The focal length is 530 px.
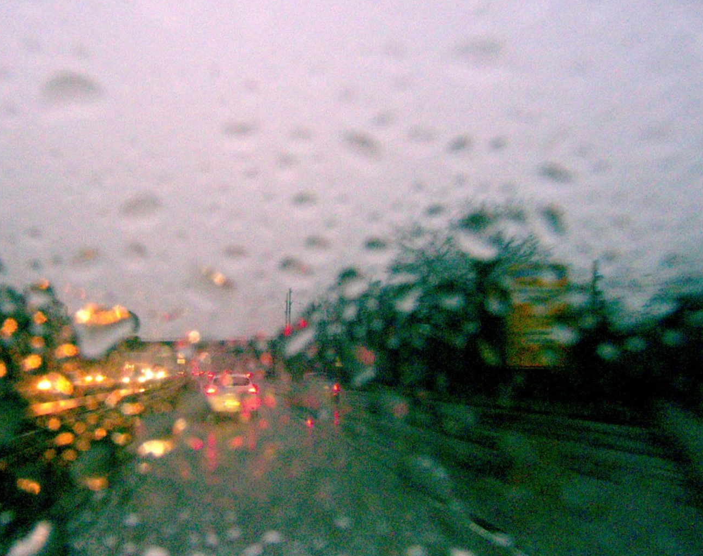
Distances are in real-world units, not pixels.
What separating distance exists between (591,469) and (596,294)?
6743 mm

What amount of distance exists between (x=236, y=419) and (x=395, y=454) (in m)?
7.46

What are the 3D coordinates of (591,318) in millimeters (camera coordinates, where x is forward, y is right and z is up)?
(23493, 9046, -1746)

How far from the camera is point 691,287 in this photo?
78.8ft

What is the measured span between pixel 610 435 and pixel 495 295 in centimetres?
678

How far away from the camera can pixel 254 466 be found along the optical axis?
15.3m

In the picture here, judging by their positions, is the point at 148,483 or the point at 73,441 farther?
the point at 73,441

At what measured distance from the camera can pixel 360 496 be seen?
622 cm

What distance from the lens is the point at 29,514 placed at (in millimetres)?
4405

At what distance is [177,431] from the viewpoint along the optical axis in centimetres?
4612

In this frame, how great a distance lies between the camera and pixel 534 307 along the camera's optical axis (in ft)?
77.9

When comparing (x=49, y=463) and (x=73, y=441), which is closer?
(x=49, y=463)

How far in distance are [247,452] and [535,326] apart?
44.5 feet

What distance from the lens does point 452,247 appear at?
24.3 metres

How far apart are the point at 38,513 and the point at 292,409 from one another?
61.3ft

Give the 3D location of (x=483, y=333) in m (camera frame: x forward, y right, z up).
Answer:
(23.88, 5.24, -2.40)

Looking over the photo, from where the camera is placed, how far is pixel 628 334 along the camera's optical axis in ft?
76.0

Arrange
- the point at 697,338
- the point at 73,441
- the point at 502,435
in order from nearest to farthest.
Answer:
the point at 73,441
the point at 697,338
the point at 502,435

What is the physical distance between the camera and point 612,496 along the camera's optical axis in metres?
21.8

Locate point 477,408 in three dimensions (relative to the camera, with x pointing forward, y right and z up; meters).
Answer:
(23.21, 5.02, -5.42)

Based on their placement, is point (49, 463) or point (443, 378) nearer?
point (49, 463)

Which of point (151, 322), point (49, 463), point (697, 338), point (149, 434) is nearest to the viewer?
point (49, 463)

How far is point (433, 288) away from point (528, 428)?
6776mm
